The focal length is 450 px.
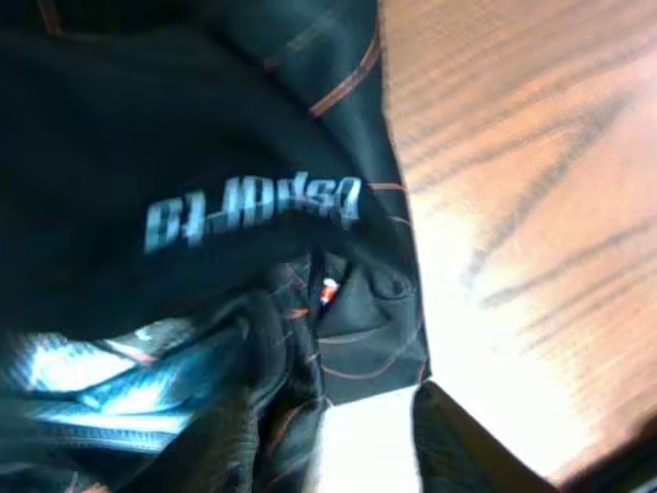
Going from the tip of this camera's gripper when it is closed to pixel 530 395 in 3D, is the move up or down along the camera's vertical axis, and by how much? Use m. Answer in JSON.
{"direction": "down", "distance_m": 0.042}

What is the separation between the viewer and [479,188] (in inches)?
6.97

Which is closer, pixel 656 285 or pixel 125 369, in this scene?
pixel 125 369

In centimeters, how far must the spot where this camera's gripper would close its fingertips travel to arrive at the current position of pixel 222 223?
6.8

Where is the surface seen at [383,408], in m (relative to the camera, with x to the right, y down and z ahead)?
(0.026, 0.075, 0.205)

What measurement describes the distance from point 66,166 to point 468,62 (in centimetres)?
13.8

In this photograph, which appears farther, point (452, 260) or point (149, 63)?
point (452, 260)

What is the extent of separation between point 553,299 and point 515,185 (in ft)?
0.208

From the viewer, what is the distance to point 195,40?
13.5 cm

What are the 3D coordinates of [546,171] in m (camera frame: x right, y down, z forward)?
(0.090, -0.031, 0.182)

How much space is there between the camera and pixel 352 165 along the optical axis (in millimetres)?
155

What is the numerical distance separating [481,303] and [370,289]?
5.9 cm

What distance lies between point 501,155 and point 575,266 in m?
0.070

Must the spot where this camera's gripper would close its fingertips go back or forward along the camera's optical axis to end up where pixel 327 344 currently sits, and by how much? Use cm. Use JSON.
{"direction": "forward", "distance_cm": 8.2}

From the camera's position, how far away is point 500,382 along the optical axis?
217mm

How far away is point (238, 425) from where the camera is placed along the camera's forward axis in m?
0.083

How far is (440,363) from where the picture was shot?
0.203 metres

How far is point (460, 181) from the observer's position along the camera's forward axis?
17.4 cm

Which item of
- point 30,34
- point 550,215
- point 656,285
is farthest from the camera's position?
point 656,285

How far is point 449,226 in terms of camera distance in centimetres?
18.0

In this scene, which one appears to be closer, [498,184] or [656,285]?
[498,184]

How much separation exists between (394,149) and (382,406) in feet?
0.381

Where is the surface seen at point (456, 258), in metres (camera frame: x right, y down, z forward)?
(0.054, 0.005, 0.186)

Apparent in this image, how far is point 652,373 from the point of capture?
243 mm

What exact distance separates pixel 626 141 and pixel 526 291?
0.249 feet

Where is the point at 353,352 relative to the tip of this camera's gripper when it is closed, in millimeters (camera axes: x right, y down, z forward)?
(10, 10, 88)

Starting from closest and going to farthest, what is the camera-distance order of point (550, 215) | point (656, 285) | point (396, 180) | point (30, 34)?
1. point (30, 34)
2. point (396, 180)
3. point (550, 215)
4. point (656, 285)
